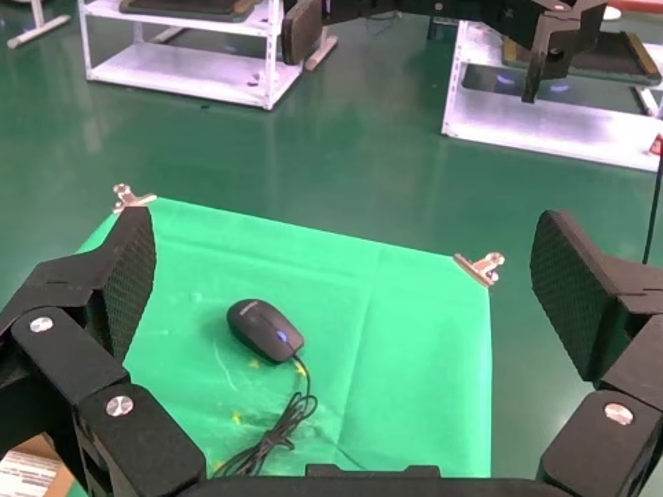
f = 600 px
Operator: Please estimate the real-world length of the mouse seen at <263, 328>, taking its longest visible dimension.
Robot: It's about 9.2 cm long.
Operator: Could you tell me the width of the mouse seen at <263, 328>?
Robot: Best guess: 5.4 cm.
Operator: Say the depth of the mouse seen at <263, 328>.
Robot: It's roughly 70.2 cm from the lens.
